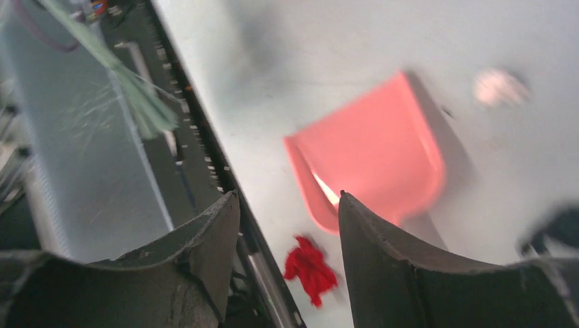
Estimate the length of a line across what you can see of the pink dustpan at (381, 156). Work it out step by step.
True span ≈ 14.1 cm
Opposite edges: (302, 192), (431, 134)
Apparent span = √((431 - 302)² + (192 - 134)²) = 141 px
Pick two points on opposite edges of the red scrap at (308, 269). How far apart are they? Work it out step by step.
True span ≈ 5.9 cm
Opposite edges: (290, 253), (330, 290)
Apparent span = √((330 - 290)² + (290 - 253)²) = 54 px
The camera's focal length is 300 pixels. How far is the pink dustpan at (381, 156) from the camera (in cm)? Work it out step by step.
Depth = focal length · true span / apparent span = 300 · 14.1 / 141 = 30.0 cm
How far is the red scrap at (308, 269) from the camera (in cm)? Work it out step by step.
Depth = focal length · true span / apparent span = 300 · 5.9 / 54 = 32.8 cm
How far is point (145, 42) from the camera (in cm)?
47.3
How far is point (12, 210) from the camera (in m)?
0.819
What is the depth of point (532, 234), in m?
0.239
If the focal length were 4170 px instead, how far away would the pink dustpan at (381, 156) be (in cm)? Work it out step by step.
Depth = focal length · true span / apparent span = 4170 · 14.1 / 141 = 417.0 cm
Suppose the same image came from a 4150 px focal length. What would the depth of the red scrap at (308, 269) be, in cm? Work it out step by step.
Depth = focal length · true span / apparent span = 4150 · 5.9 / 54 = 453.4 cm
